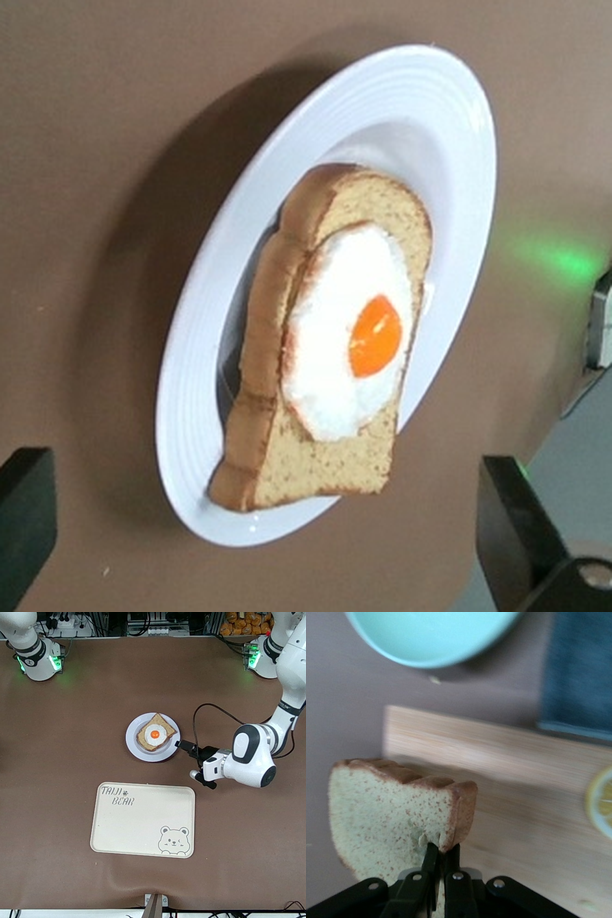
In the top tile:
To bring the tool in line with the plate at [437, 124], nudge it right.
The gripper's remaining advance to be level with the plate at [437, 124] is 15.2 centimeters.
